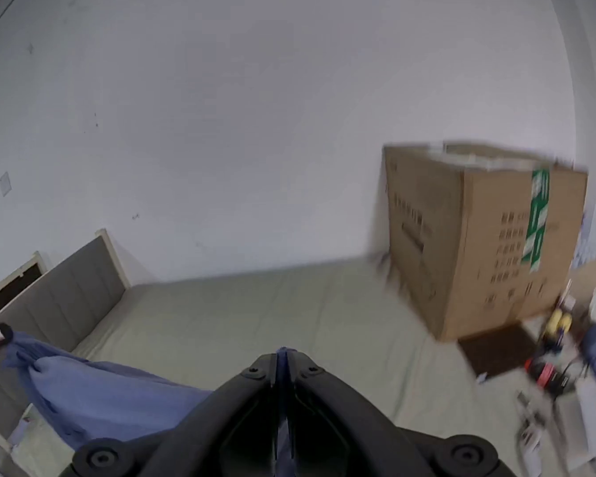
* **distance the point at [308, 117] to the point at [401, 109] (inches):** 15.7
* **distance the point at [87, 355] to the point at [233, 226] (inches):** 35.6
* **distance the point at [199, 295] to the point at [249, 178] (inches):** 22.8
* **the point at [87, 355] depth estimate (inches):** 28.8
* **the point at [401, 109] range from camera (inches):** 36.4
